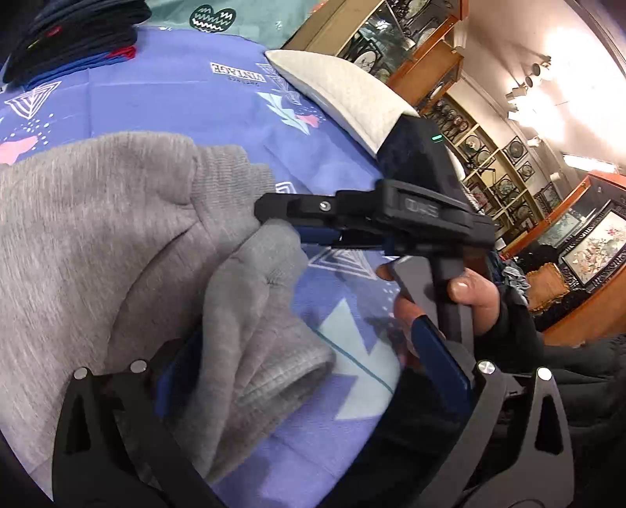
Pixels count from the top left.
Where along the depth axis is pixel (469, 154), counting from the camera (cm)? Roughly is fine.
315
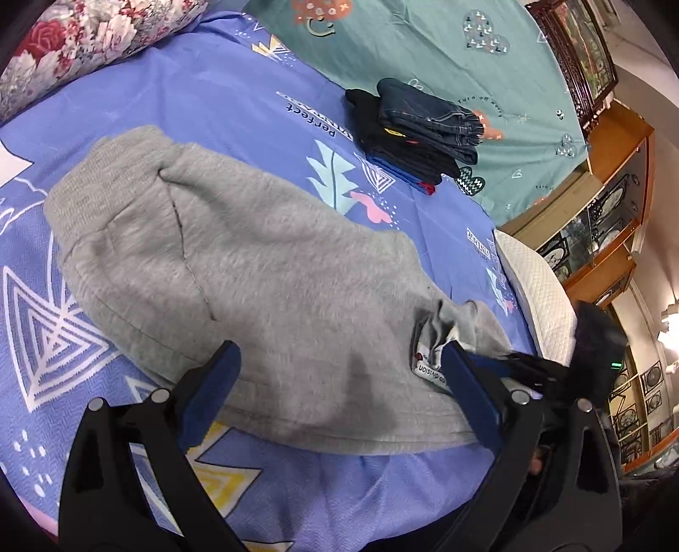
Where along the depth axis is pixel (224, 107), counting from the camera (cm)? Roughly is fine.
29
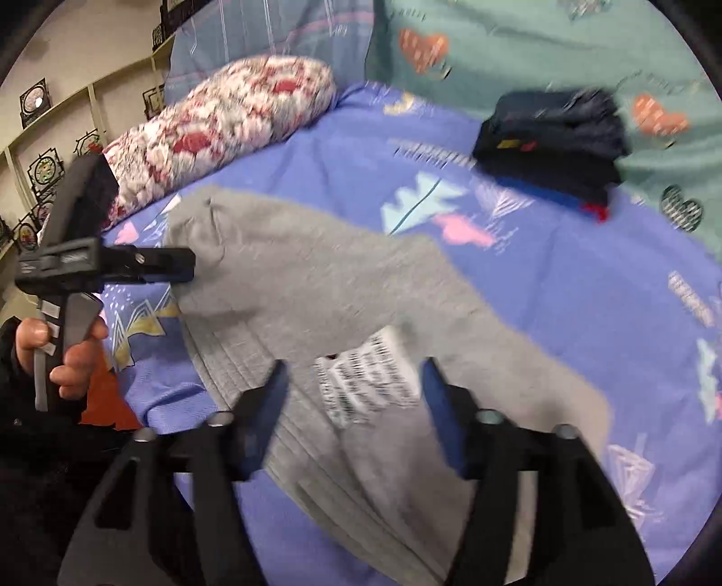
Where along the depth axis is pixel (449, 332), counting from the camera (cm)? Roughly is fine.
21
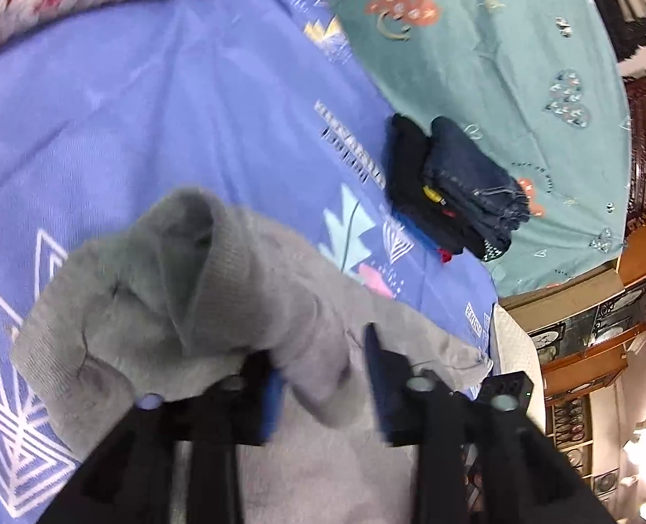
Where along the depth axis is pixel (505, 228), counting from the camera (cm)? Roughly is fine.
46
